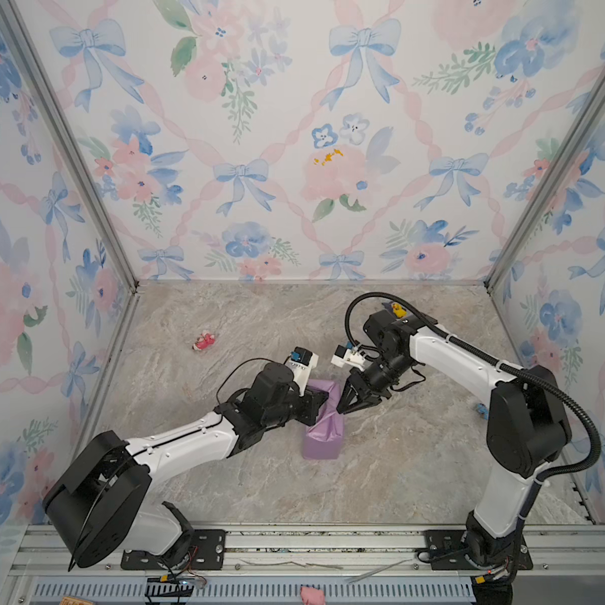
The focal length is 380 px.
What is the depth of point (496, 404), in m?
0.503
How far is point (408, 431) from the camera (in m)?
0.927
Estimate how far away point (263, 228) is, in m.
1.128
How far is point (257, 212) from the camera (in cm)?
108.4
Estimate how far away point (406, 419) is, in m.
0.949
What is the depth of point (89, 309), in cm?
104.2
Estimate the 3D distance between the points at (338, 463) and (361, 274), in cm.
64.1
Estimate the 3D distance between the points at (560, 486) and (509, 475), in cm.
44.2
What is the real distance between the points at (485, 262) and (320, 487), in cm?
89.7
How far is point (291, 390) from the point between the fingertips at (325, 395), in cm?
10.9
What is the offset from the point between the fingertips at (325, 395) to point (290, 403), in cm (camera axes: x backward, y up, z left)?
10.9, 0.4, 7.8
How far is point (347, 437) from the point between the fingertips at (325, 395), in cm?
15.4
